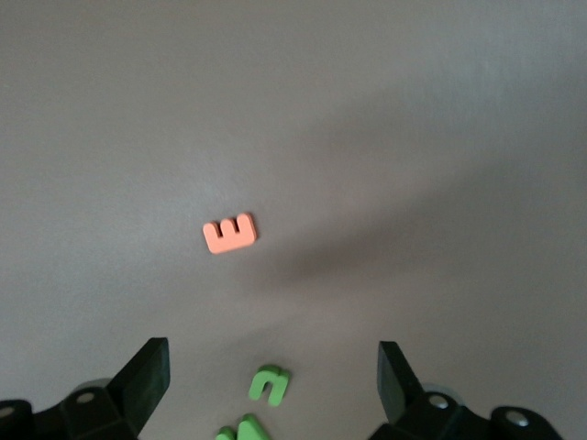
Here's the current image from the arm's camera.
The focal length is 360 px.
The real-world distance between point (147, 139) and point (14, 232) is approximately 11.6 cm.
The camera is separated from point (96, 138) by 23.1 cm.
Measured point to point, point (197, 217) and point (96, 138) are 8.3 cm apart.
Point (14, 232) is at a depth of 24.3 cm.
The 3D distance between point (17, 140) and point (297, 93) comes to 18.8 cm.
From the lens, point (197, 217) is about 23.6 cm away.
